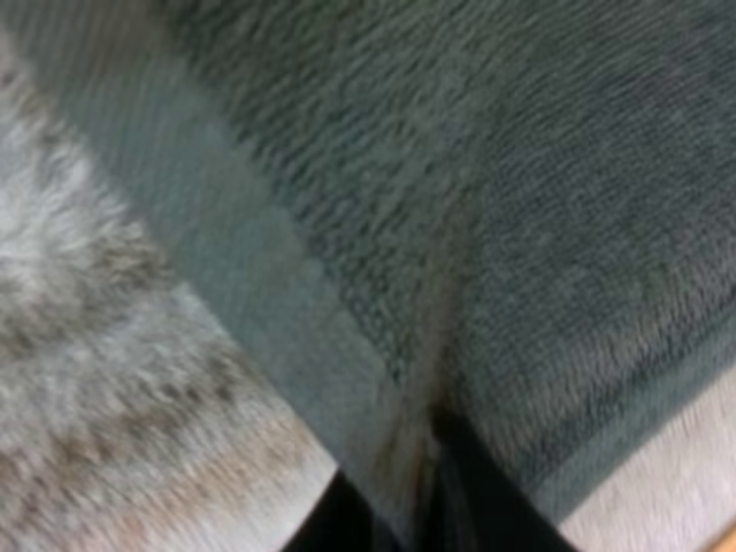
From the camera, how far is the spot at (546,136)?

0.141 metres

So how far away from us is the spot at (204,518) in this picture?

0.135 metres

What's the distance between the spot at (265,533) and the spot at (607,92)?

0.112 metres

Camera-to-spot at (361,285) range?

0.130 metres

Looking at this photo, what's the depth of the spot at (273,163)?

0.119 metres

